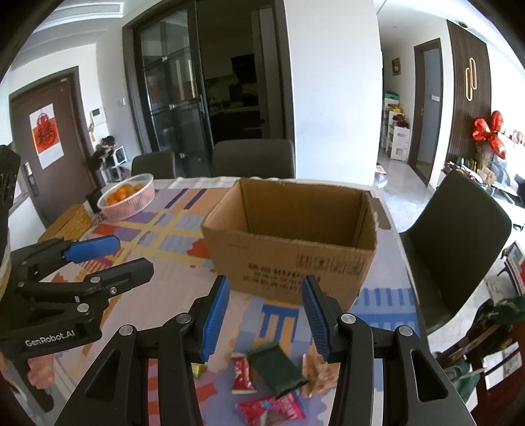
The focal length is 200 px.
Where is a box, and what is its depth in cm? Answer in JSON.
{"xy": [325, 232], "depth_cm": 37.9}
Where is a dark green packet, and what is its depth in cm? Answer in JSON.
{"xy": [279, 373], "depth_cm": 21.1}
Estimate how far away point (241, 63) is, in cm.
260.1
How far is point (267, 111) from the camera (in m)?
1.432
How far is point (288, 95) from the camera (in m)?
1.117
